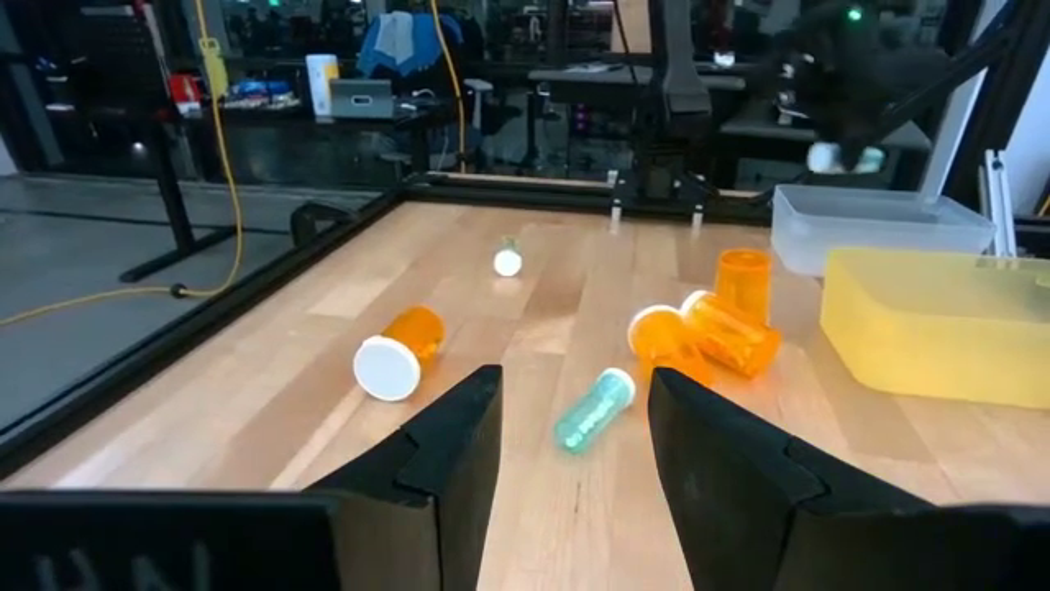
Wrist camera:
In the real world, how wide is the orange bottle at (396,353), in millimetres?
38 mm
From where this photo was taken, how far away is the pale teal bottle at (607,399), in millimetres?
335 mm
